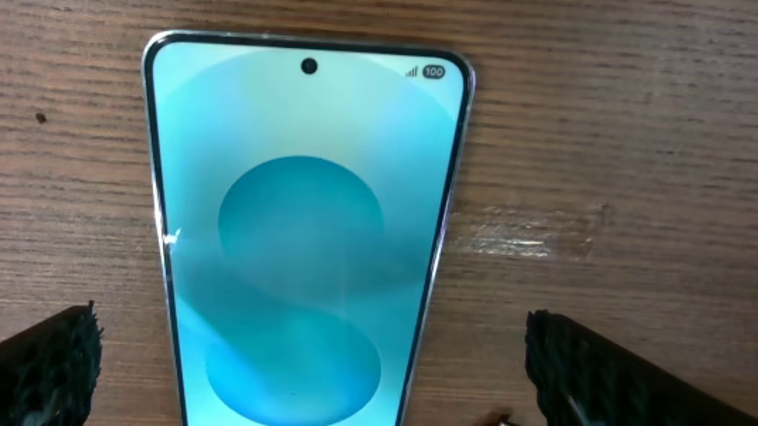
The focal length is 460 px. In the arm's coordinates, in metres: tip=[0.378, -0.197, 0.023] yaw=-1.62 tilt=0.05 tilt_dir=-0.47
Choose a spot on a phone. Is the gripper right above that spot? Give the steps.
Phone: pixel (308, 128)
Going straight down, the gripper lands at: (317, 265)
Offset right in the image ≈ -0.002 m
Offset up in the image ≈ 0.037 m
Image right, in the arm's axes = (cos(yaw), sin(yaw)) = (cos(-1.62), sin(-1.62)) = (-0.049, -0.999)
Image up, in the arm's axes = (-sin(yaw), cos(yaw)) = (0.999, -0.049)
Move = offset right × image right + offset up × image up = -0.002 × (-0.049, -0.999) + 0.037 × (0.999, -0.049) = (0.037, 0.000) m
New position = tip + move = (0.378, -0.197) + (0.037, 0.000) = (0.415, -0.197) m
Length of the move = √(0.037² + 0.000²) = 0.037 m
Lined up (within 0.02 m)? 0.037 ≥ 0.02, so no
